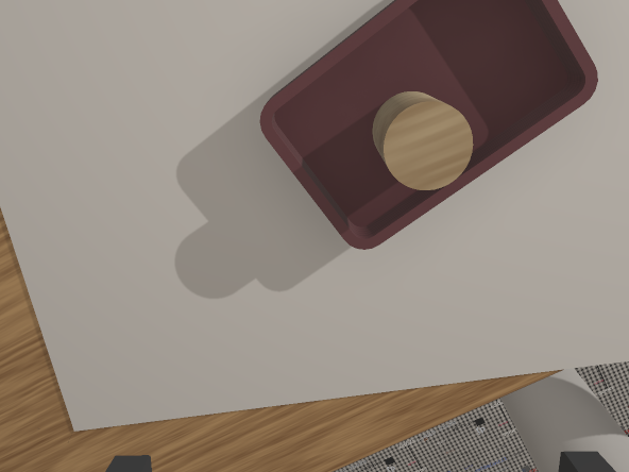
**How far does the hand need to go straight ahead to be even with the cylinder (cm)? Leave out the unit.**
17.5

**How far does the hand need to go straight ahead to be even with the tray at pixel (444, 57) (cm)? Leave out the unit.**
22.9

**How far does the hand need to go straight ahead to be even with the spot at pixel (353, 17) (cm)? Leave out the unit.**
23.1

